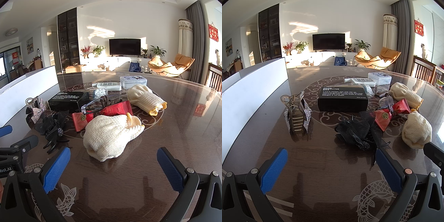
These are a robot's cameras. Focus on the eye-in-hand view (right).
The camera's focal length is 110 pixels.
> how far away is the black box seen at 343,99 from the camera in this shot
21.7 cm or so.
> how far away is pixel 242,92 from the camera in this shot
18.3 cm or so.
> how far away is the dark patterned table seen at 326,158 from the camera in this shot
14.5 cm or so.
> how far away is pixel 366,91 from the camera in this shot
27.1 cm or so.
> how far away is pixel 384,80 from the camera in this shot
36.5 cm or so.
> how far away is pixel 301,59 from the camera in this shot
261.1 cm or so.
